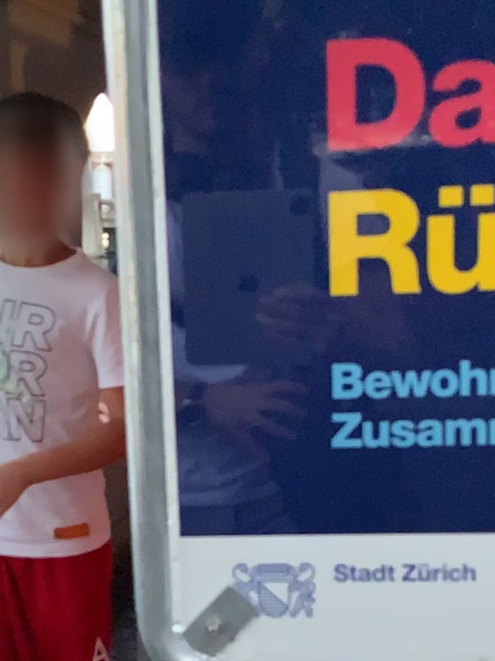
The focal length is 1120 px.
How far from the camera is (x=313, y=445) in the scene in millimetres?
787

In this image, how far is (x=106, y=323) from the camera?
2021 millimetres

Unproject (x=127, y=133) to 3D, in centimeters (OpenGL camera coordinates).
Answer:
(-8, 13, -78)

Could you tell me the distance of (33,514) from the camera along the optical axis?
77.3 inches

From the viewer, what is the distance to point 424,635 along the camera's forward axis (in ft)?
2.64

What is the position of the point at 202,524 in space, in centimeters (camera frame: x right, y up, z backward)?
(-3, -14, -80)

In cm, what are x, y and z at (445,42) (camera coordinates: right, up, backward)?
(13, 19, -75)

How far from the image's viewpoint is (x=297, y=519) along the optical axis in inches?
31.3

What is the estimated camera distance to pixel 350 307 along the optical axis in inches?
30.5

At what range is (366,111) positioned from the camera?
76 centimetres

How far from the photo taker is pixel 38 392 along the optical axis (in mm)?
1926

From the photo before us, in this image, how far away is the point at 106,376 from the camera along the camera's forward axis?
6.83ft
